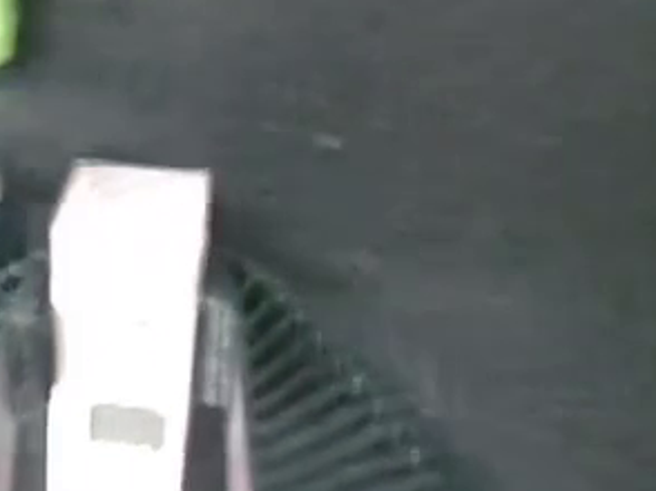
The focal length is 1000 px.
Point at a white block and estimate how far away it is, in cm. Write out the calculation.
Location: (97, 233)
Edge pixels: (52, 386), (190, 399)
Apparent span = √((190 - 52)² + (399 - 386)²) = 139 px
Real span ≈ 1.7 cm
Depth = focal length · real span / apparent span = 1000 · 1.7 / 139 = 12.2 cm
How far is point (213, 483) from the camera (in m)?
0.141
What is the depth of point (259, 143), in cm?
11.9
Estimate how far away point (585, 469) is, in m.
0.137
